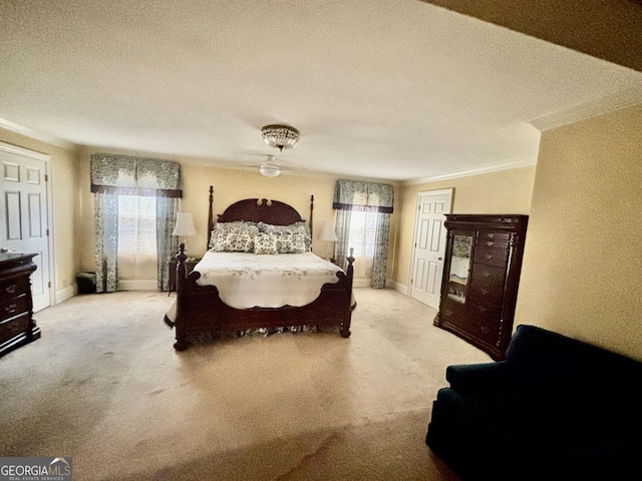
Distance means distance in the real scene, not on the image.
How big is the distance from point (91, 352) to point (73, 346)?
0.26 m

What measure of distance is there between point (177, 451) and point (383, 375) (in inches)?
64.9

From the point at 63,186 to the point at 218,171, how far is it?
2043 mm

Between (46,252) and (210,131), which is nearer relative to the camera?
(210,131)

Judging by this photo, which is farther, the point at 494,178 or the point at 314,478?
the point at 494,178

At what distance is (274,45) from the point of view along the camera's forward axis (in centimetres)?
132

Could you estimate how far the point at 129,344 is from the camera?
269 centimetres

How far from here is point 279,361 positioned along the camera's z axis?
101 inches

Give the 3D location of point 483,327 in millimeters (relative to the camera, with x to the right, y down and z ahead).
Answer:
(1812, 970, 3004)

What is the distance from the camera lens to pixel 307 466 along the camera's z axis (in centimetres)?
148

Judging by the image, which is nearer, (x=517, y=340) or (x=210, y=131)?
(x=517, y=340)

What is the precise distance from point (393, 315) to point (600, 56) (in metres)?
3.46

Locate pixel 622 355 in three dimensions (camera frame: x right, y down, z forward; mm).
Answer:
(1724, 657, 1536)

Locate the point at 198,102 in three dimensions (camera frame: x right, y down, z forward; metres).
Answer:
(-0.94, -1.06, 2.05)

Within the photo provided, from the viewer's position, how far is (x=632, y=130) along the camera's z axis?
159 centimetres

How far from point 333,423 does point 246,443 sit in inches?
22.3

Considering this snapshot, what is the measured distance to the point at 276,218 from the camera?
4770 millimetres

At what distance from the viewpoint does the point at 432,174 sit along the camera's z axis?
4523 millimetres

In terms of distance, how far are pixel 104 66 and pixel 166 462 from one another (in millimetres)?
2297

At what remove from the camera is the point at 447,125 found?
7.47 ft

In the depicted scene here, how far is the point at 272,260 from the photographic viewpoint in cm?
356

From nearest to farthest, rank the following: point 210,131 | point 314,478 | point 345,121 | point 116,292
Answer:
1. point 314,478
2. point 345,121
3. point 210,131
4. point 116,292

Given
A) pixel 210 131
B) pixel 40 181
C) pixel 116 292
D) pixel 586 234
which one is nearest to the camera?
pixel 586 234
